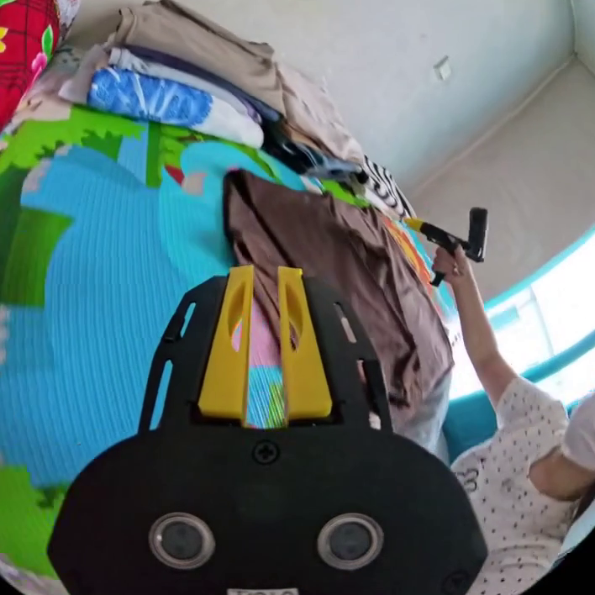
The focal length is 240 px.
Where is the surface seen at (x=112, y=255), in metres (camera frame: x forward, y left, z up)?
(0.235, 0.230, 0.047)

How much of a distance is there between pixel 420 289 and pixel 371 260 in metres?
0.34

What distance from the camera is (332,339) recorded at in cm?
8.6

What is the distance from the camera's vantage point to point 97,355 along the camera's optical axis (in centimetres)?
18.6

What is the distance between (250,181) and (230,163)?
0.334ft

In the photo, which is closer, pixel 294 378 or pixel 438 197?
pixel 294 378

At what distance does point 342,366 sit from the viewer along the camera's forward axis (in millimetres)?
78

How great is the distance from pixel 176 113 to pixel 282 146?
327mm

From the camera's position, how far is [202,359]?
2.91 inches

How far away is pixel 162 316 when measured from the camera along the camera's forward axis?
0.26 meters

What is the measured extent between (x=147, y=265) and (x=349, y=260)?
1.538ft

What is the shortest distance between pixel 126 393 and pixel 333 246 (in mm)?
515

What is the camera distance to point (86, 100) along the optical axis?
0.23 m

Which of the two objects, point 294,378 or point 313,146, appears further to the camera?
point 313,146

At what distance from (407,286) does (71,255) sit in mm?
897

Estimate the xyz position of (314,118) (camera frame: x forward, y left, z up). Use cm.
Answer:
(62.7, -7.1, 57.3)

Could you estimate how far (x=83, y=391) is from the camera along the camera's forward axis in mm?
162

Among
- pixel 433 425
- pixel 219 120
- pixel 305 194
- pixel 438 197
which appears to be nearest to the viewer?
pixel 219 120

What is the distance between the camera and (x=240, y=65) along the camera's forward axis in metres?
0.41

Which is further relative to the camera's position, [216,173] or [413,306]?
[413,306]

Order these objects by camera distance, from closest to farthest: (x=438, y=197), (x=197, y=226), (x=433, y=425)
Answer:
(x=197, y=226) < (x=433, y=425) < (x=438, y=197)

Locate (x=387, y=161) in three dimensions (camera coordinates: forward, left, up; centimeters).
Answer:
(157.2, -72.0, 101.4)

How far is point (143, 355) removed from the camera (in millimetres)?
223
